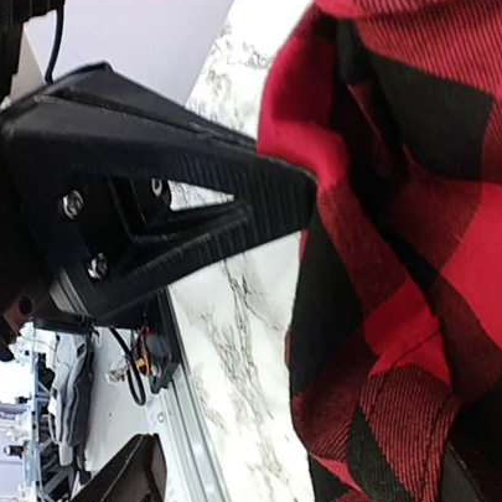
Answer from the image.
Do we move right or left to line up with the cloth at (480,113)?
Right
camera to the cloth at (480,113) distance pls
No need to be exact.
7 cm
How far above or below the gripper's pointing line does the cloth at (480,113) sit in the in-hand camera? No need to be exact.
8 cm up
